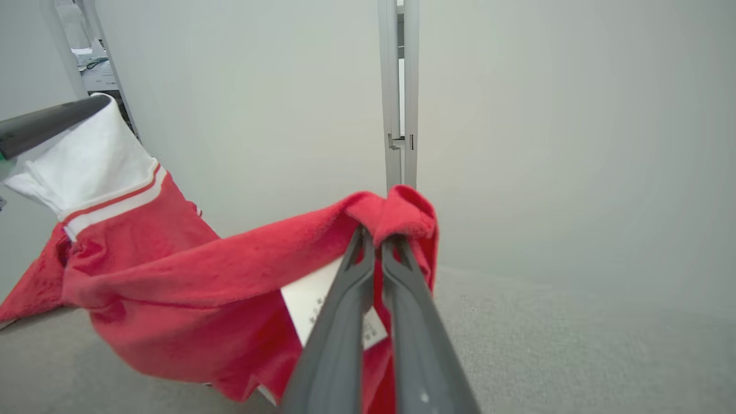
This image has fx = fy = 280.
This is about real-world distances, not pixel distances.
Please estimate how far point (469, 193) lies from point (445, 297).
About 0.37 meters.
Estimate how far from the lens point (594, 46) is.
About 0.47 meters.
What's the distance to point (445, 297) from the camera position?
About 0.35 meters.
